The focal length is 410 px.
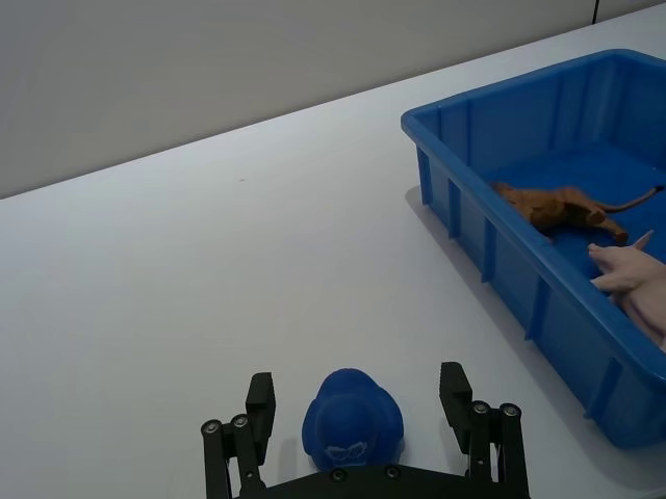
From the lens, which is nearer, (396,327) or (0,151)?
(396,327)

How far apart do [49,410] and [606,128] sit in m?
0.427

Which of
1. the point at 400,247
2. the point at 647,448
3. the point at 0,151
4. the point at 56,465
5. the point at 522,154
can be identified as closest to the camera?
the point at 647,448

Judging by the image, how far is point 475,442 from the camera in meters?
0.143

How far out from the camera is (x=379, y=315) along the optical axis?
244 millimetres

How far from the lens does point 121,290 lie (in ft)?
0.983

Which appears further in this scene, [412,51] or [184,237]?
[412,51]

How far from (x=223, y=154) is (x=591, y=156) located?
349mm

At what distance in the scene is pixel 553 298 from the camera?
17.6cm

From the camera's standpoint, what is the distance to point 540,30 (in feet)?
1.775

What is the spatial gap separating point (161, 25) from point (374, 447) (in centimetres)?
46.2

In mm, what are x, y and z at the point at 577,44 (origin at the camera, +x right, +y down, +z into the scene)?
(305, -251, 510)

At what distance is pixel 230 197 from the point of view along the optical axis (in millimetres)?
376

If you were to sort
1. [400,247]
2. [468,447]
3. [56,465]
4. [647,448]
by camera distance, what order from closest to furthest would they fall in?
[468,447], [647,448], [56,465], [400,247]

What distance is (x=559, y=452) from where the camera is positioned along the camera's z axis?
0.175m

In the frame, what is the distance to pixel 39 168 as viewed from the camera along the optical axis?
487 mm

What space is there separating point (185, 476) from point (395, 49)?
49.9cm

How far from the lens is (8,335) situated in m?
0.283

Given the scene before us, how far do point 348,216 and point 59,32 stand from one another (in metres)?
0.364

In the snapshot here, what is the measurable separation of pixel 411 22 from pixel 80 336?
480mm

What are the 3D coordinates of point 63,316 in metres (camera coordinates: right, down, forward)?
(-0.192, 0.052, 0.288)

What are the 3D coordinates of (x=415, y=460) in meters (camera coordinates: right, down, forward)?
(0.037, 0.099, 0.186)
